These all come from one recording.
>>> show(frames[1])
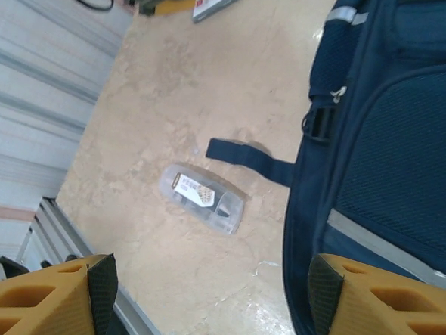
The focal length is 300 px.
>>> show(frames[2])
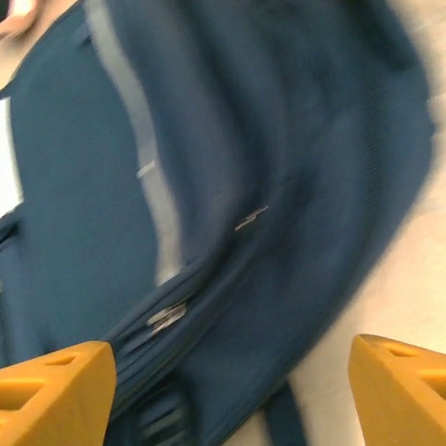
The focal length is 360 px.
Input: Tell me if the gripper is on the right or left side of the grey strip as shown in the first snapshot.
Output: left
